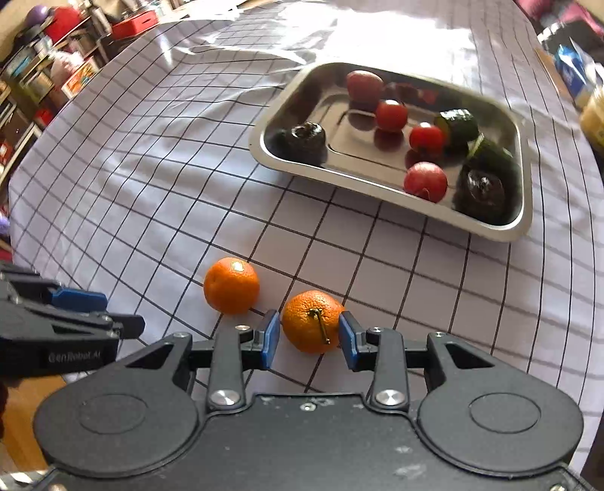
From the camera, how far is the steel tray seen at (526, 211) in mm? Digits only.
179

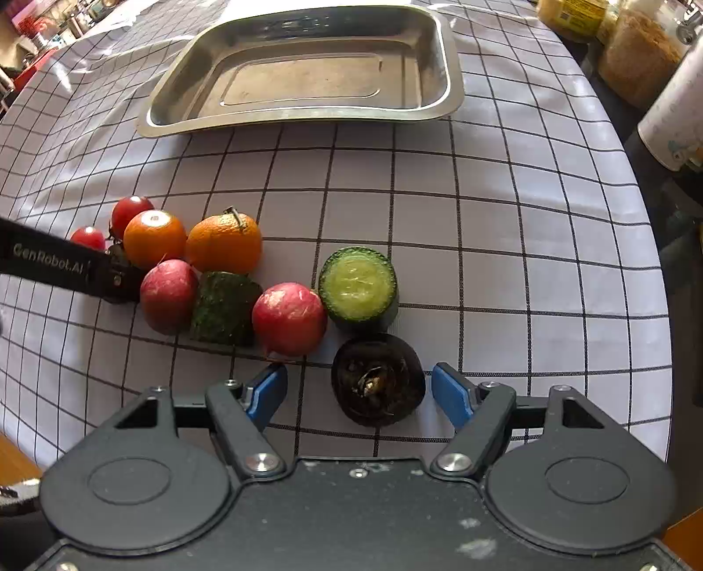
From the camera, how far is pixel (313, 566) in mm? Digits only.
33

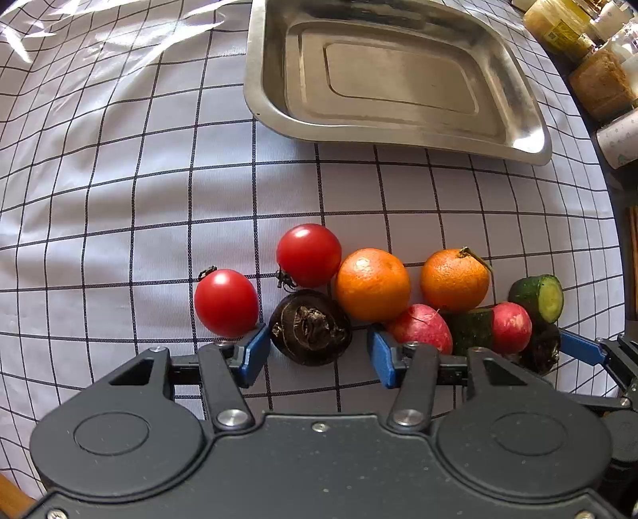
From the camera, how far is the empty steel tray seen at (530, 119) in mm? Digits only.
201

